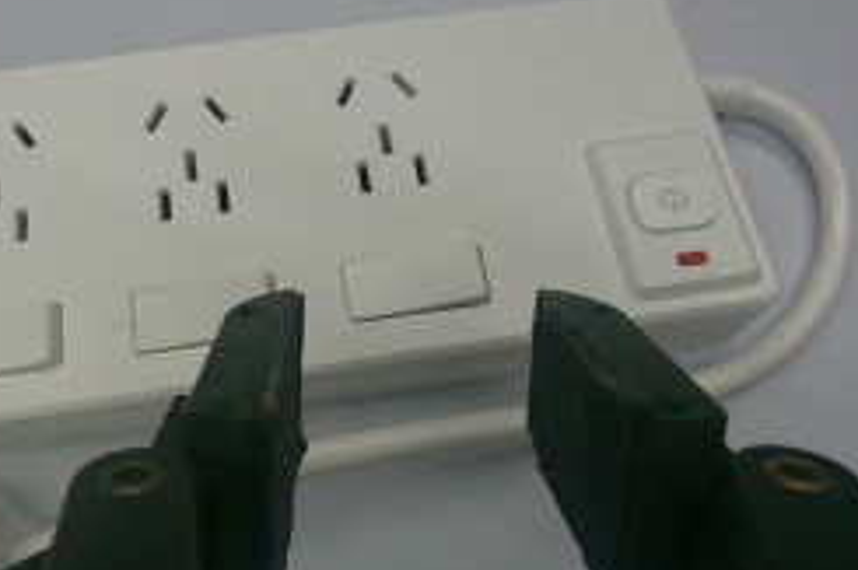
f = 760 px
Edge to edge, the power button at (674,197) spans 0.7 in.
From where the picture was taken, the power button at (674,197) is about 6.4 in away.
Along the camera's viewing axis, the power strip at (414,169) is 6.7 in out.
